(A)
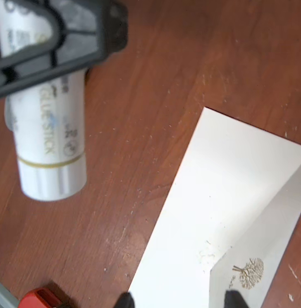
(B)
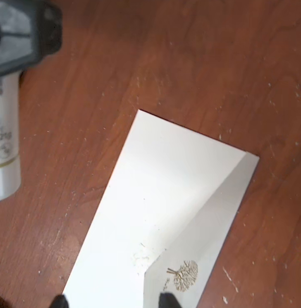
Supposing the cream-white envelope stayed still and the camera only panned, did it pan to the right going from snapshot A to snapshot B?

Yes

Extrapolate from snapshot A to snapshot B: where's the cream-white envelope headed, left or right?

Left

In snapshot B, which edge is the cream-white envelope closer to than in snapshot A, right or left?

Left

